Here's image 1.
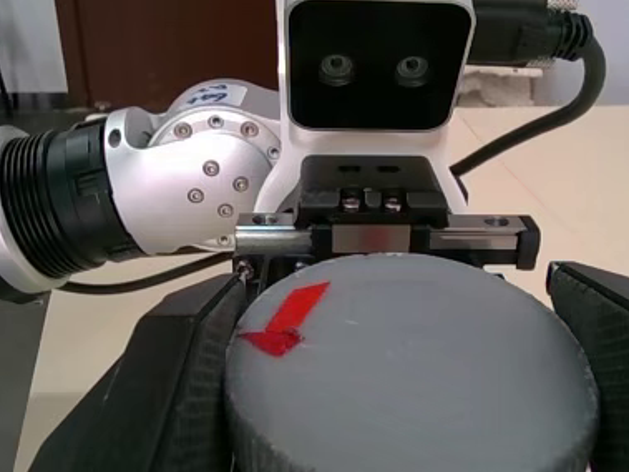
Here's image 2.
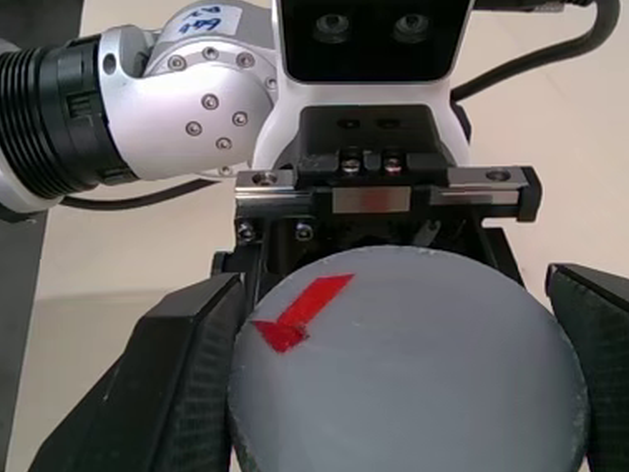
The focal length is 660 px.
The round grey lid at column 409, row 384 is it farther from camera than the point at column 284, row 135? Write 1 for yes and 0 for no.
0
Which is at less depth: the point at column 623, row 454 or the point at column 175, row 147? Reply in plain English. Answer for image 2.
That's the point at column 623, row 454.
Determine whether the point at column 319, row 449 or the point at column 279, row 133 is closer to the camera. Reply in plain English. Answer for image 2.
The point at column 319, row 449 is nearer the lens.
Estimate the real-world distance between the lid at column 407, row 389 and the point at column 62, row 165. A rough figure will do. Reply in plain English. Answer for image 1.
Around 20 centimetres.
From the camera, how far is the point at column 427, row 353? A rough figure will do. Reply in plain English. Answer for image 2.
I'd say 9 centimetres.
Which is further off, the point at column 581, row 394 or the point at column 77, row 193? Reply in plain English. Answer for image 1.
Probably the point at column 77, row 193.
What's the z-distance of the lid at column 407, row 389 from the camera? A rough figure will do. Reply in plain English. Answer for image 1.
It's roughly 8 centimetres from the lens.
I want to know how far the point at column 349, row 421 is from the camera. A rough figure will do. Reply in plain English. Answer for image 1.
7 centimetres from the camera.
